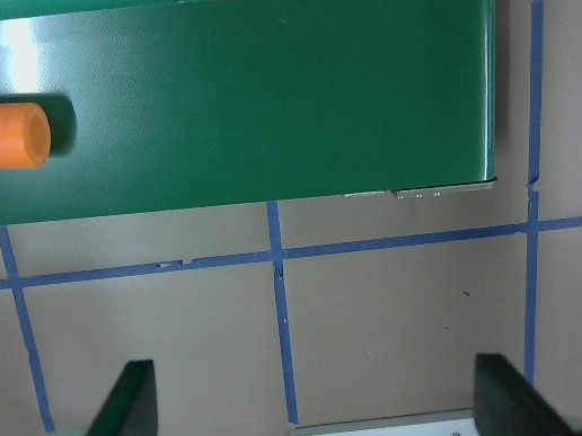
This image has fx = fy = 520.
lateral and vertical fingertip move to the green tray @ (x=344, y=89): 39 millimetres to the right / 99 millimetres up
fingertip approach offset of the green tray @ (x=344, y=89): 233 millimetres
